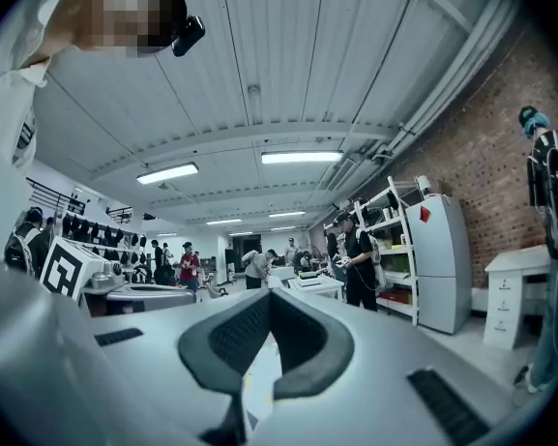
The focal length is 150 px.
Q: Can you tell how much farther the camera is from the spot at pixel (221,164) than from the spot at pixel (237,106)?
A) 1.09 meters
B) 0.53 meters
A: A
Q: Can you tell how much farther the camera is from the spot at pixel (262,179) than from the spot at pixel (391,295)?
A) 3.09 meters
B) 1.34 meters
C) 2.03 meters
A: B
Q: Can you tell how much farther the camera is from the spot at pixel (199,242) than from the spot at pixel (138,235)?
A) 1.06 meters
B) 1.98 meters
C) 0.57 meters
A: B
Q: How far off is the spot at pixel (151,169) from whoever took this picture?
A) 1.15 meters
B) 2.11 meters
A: B
